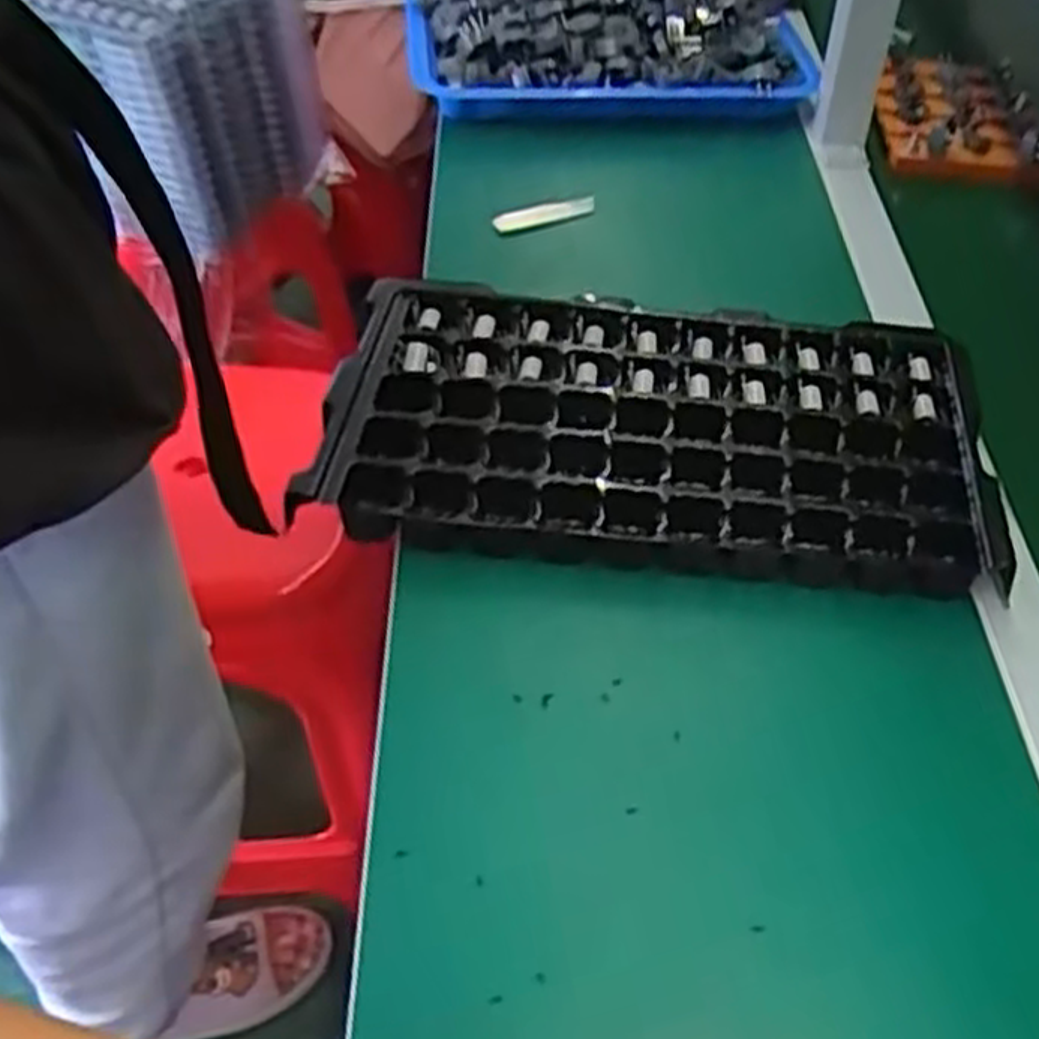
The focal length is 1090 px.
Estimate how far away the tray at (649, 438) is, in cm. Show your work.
Edges: (287, 486), (1016, 559)
Real size: about 40.9 cm
Size in the image = sqrt((1016 - 287)^2 + (559 - 486)^2) = 733 px
Distance from the camera = focal length * real size / size in the image = 1090 * 40.9 / 733 = 60.8 cm
